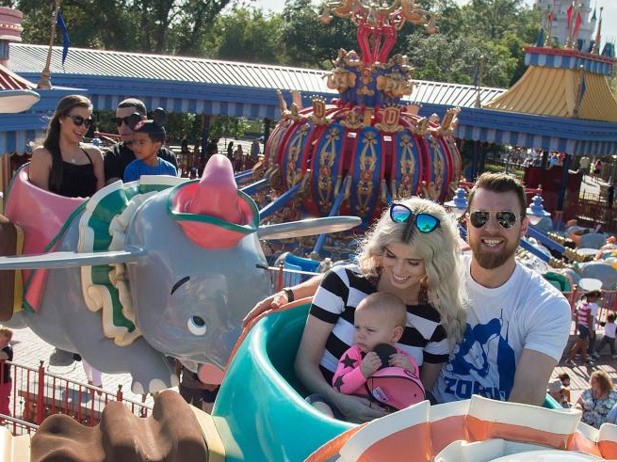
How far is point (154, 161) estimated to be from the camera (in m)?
5.33

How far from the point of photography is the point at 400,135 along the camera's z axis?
474 inches

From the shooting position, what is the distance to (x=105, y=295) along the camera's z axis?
4.52 meters

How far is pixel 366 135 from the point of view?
470 inches

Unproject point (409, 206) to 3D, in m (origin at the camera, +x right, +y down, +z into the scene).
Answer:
(0.33, -0.08, 2.64)

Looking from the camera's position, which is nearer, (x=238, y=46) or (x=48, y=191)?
(x=48, y=191)

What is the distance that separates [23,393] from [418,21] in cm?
799

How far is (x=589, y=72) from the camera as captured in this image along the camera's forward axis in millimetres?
20338

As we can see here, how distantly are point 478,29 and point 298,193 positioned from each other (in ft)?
166

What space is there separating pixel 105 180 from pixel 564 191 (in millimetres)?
15531

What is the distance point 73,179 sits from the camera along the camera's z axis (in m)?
5.20

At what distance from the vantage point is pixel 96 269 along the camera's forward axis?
4436 millimetres

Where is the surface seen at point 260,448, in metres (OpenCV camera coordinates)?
(-0.13, 0.60, 2.25)

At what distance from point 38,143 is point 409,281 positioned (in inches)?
137

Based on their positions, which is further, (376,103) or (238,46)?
(238,46)

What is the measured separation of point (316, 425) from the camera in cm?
207

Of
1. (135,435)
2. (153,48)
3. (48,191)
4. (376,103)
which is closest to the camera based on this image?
(135,435)

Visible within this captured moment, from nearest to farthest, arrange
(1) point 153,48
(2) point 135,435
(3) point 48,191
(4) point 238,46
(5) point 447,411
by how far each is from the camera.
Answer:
(5) point 447,411 → (2) point 135,435 → (3) point 48,191 → (1) point 153,48 → (4) point 238,46

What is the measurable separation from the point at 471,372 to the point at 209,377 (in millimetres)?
2156

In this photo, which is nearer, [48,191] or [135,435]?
[135,435]

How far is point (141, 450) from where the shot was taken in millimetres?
2343

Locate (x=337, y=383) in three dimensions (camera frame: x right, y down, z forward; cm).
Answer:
(9, 46, 247)

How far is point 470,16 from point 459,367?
62371mm
